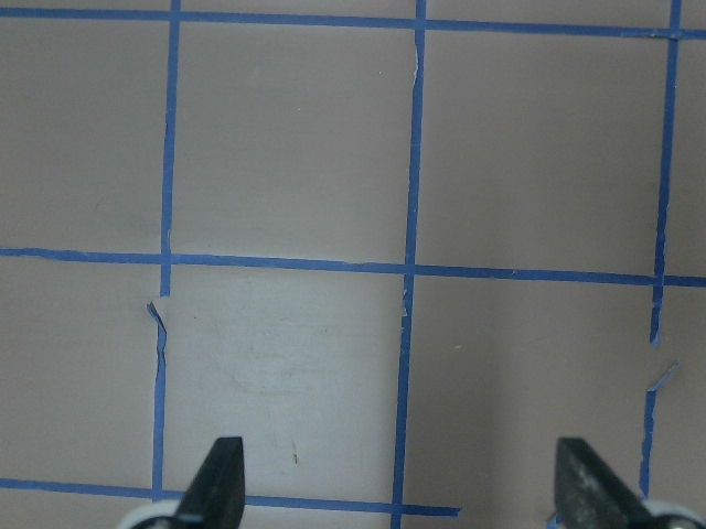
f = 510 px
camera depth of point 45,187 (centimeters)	51
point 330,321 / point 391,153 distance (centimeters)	17
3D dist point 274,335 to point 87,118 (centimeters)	28
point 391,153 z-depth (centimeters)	50
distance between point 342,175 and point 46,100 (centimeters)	30
